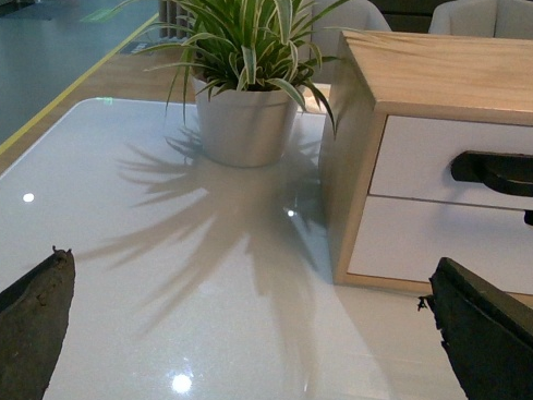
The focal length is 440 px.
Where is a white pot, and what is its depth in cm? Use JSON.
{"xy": [245, 125], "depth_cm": 62.6}
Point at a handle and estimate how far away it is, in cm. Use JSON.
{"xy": [510, 171], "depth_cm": 34.6}
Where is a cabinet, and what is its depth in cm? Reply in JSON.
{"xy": [427, 74], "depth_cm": 41.9}
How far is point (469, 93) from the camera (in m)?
0.376
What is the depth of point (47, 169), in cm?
66.5
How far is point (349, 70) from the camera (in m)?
0.488
